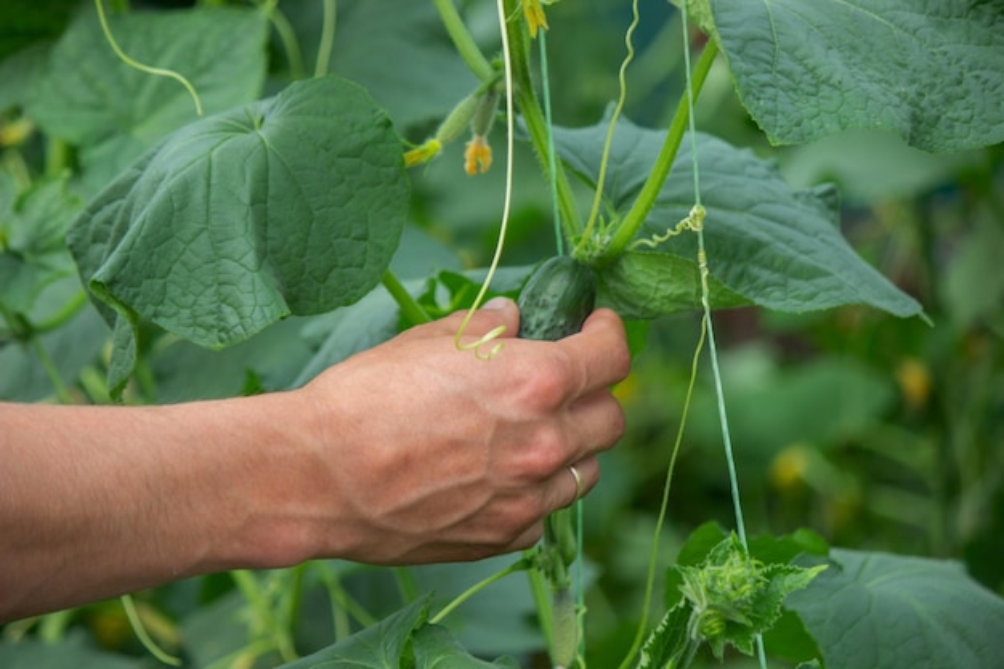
[request] What distance is the green stem at pixel [659, 164] from the camera at? Round it.
[reply] Its depth is about 0.83 meters.
[request] Estimate the camera's range to the large green leaf at pixel [735, 227]. Round it.
[reply] About 0.88 meters from the camera.
[request] Check which of the small young cucumber at pixel [557, 299] and point [97, 85] is farther from the camera.
[reply] Point [97, 85] is deeper.
[request] What distance is there between the green stem at pixel [659, 164] and the small young cucumber at pixel [557, 299]? Round it.
[reply] 0.06 meters or so.
[request] Estimate how far from the lens point [323, 217] is. Round it.
[reply] Around 0.83 meters.
[request] Quick one: depth of point [550, 279]? Round it.
[reply] About 0.82 meters.
[request] dist point [323, 217] to the large green leaf at pixel [735, 227]? Round it.
[reply] ~0.17 meters
[request] In this picture, how far from the camera is point [404, 525]? Round it.
[reply] 0.79 meters from the camera.
